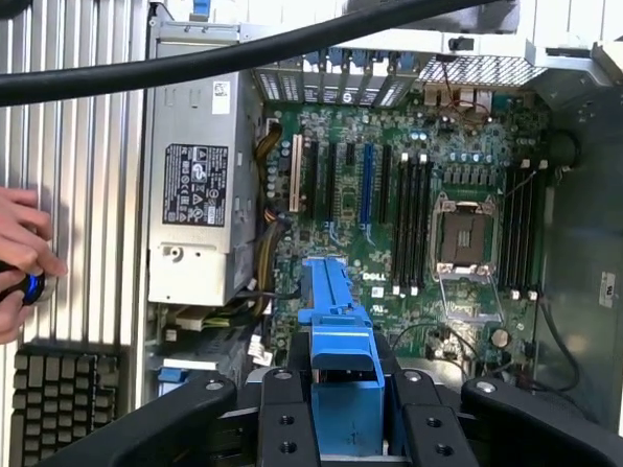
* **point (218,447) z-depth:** 10.0cm
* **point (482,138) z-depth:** 47.4cm
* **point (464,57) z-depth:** 32.8cm
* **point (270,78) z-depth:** 38.6cm
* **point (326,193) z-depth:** 46.9cm
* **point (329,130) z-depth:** 47.3cm
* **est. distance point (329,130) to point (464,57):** 17.9cm
